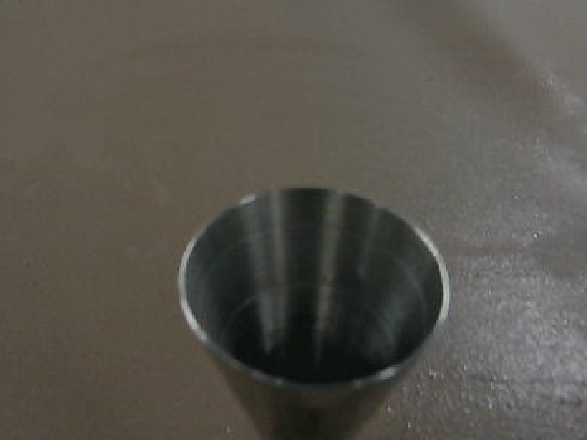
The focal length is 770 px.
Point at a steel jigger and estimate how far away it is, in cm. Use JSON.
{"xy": [312, 294], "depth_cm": 16.4}
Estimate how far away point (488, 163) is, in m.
0.340
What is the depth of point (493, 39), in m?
0.426
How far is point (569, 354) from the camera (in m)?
0.259
